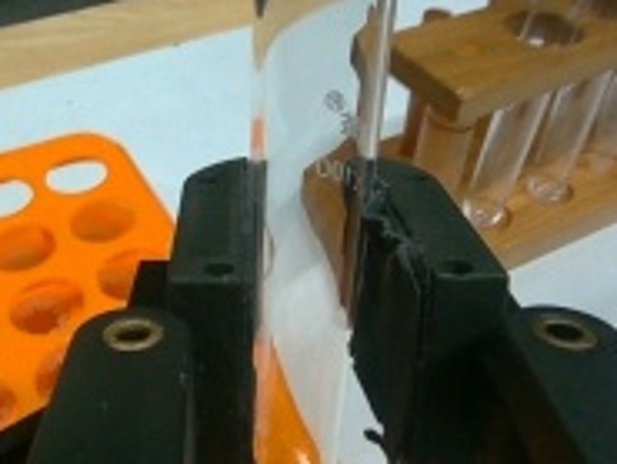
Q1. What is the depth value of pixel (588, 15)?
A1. approximately 220 mm

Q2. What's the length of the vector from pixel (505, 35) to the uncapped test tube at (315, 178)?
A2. approximately 150 mm

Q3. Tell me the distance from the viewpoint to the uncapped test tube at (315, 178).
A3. approximately 75 mm

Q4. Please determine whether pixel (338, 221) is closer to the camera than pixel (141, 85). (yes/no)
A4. yes

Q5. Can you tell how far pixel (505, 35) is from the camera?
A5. approximately 207 mm

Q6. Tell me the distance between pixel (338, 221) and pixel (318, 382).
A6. approximately 25 mm

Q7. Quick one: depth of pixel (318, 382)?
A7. approximately 93 mm

